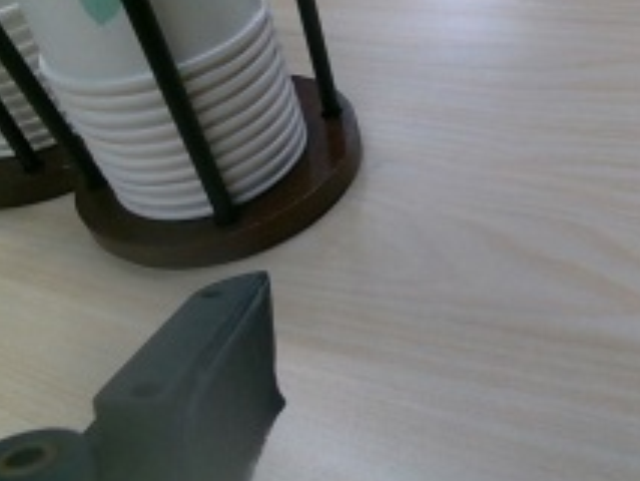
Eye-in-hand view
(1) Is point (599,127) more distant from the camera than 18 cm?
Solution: Yes
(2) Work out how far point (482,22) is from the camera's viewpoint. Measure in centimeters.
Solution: That's 31.0 cm.
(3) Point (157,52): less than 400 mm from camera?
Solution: Yes
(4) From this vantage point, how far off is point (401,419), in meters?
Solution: Maybe 0.164 m.
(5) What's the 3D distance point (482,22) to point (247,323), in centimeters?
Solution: They're about 26.5 cm apart.
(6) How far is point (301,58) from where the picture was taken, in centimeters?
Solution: That's 32.4 cm.
